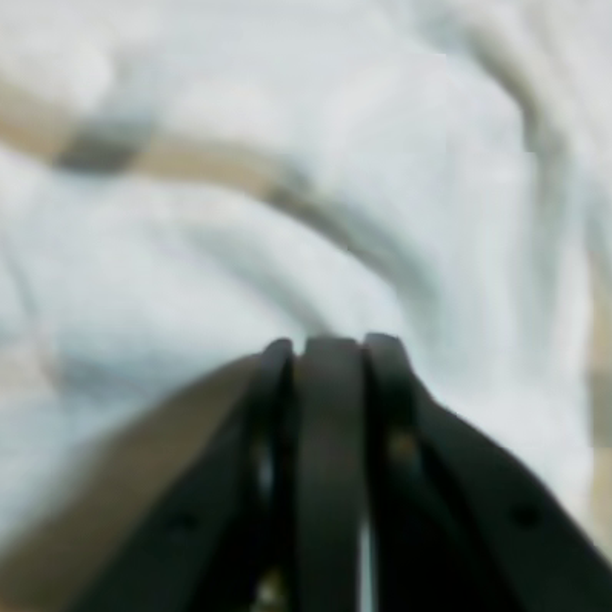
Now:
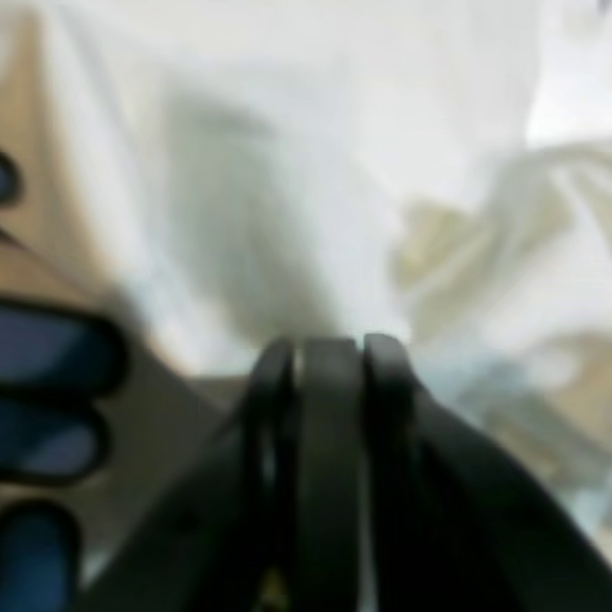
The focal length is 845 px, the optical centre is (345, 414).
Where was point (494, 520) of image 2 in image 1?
on the gripper
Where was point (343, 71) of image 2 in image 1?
out of view
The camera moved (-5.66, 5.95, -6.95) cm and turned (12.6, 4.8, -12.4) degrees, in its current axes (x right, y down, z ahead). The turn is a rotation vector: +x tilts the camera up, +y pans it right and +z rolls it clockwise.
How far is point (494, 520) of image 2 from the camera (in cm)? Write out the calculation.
Same point in image 1: it moves with the camera, so can't triangulate
Depth: about 8.0 cm
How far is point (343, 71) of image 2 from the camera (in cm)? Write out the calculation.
Same point in image 1: out of view, so can't triangulate
Depth: about 17.6 cm
